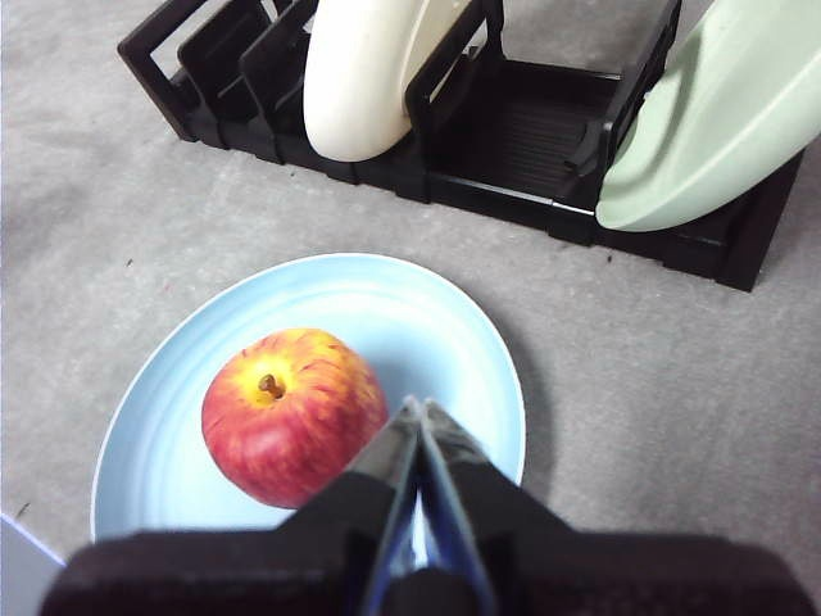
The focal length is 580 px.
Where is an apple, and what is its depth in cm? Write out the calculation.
Location: (295, 404)
Endpoints: (228, 479), (347, 347)
Size in the image = √((347 − 228)² + (479 − 347)²) = 178 px
Actual size ≈ 6.7 cm
Depth = focal length × actual size / size in the image = 580 × 6.7 / 178 = 21.8 cm
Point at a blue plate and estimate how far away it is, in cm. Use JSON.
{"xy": [429, 343], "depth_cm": 29.2}
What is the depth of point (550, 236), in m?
0.317
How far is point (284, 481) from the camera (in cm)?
21.6
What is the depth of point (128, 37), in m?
0.382
